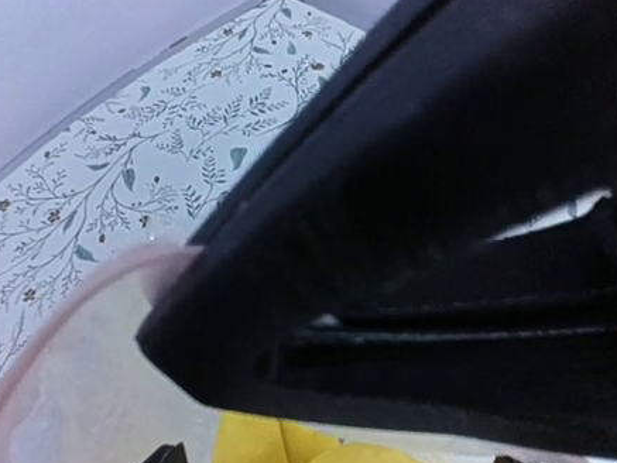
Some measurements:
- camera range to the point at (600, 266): 54mm
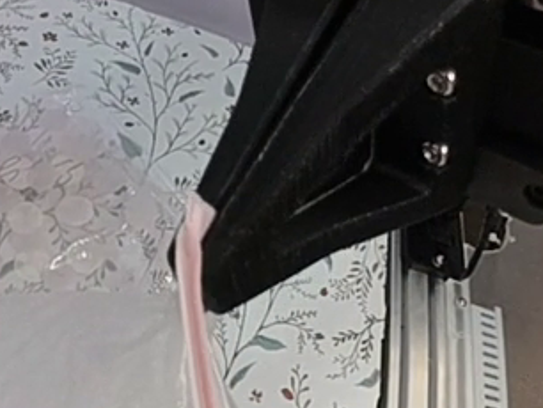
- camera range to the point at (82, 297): 430mm
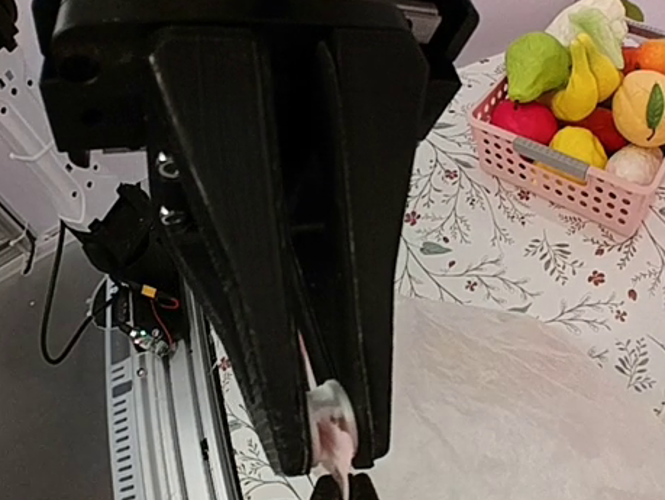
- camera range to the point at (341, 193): 84mm
